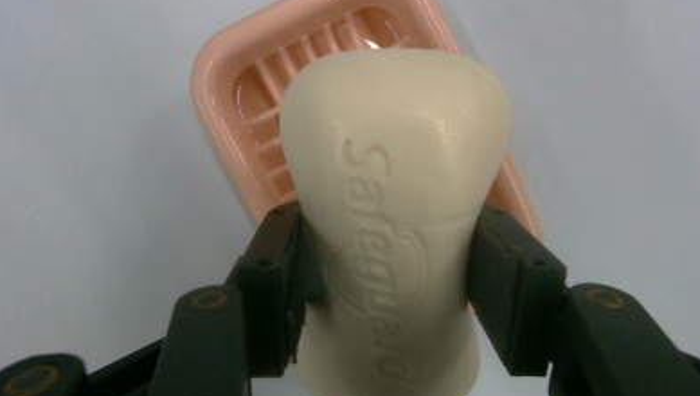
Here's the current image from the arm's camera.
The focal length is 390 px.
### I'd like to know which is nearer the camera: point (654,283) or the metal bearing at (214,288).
can't see any metal bearing

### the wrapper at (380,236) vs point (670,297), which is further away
no wrapper visible

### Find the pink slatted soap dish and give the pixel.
(238,105)

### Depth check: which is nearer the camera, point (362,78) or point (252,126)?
point (362,78)

